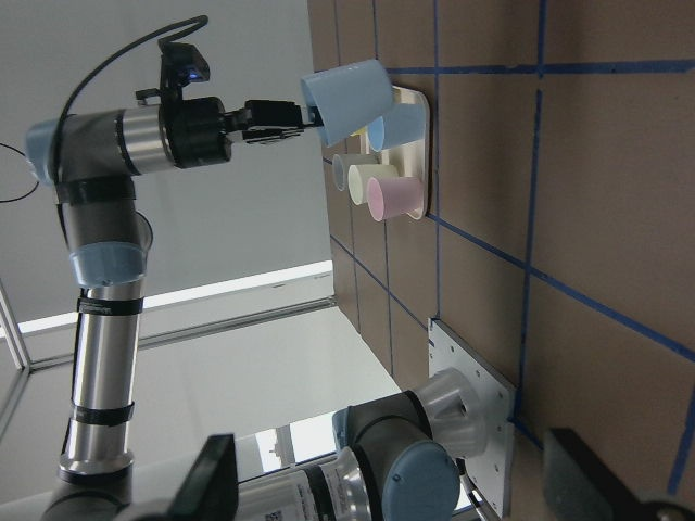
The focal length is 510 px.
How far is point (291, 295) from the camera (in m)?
1.93
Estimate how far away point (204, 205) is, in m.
1.75
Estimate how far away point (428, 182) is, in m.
0.86
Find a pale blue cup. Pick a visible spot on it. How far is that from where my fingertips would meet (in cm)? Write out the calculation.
Where the fingertips would meet: pixel (386, 442), depth: about 16.0 cm
Pale blue cup: pixel (353, 92), depth: about 53.0 cm
Forward = object depth - fingertip depth = 53.0 - 16.0 = 37.0 cm
Right of the fingertips: about -0.8 cm
Down from the fingertips: about -23.4 cm
Distance = sqrt(forward^2 + right^2 + down^2) = sqrt(37.0^2 + (-0.8)^2 + (-23.4)^2) = 43.8 cm
